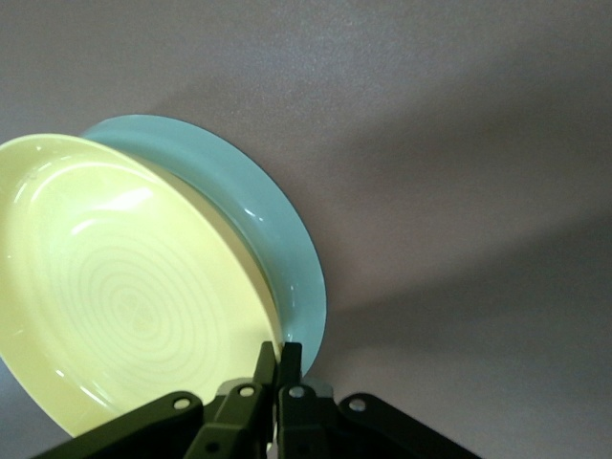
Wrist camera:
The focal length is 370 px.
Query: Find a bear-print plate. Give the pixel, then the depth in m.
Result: Not found.
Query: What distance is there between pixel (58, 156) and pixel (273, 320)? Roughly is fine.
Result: 0.13 m.
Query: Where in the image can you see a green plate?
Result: (277, 239)
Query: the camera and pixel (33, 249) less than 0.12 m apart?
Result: No.
